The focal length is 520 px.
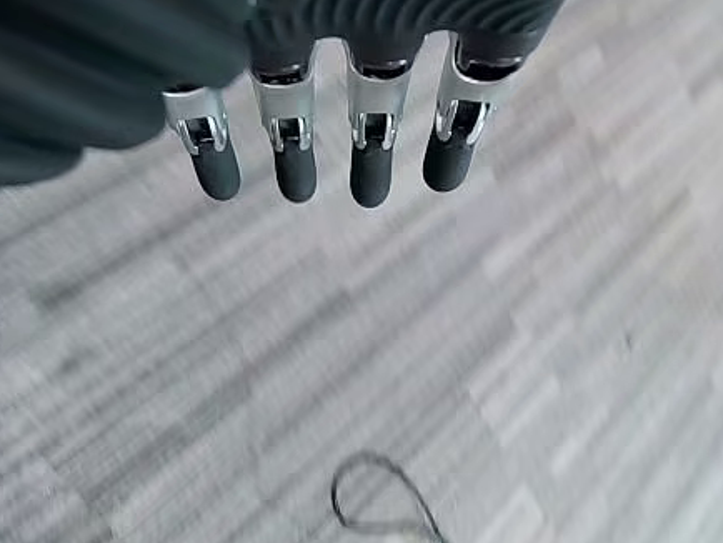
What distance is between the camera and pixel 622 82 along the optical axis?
3.254 ft

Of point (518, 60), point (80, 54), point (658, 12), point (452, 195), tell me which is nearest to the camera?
point (80, 54)

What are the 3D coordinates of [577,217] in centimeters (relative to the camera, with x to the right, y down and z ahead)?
(34.3, -8.3, 88.5)

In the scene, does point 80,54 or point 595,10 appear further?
point 595,10

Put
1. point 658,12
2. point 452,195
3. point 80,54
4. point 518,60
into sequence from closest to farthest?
point 80,54
point 518,60
point 452,195
point 658,12

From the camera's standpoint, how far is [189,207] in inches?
21.99

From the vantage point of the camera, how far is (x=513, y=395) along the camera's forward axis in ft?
2.519

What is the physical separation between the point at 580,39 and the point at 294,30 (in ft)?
3.297

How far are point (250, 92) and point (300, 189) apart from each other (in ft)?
1.673

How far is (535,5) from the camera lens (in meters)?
0.077

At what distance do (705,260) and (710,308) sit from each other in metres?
0.092

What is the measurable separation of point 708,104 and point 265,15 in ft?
4.243

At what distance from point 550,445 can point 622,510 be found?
0.662ft

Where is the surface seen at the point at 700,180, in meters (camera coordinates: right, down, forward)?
(0.643, -0.167, 1.078)

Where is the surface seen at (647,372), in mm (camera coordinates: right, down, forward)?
(490, 176, 926)

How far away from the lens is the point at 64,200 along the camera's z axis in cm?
49.6

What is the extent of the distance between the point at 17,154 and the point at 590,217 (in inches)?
36.57

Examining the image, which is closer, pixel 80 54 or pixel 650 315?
pixel 80 54

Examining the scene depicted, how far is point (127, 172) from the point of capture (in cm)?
53.1

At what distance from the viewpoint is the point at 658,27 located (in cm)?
107.1

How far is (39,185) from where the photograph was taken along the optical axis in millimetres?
486

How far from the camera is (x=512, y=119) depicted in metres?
0.839

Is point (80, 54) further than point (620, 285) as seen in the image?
No
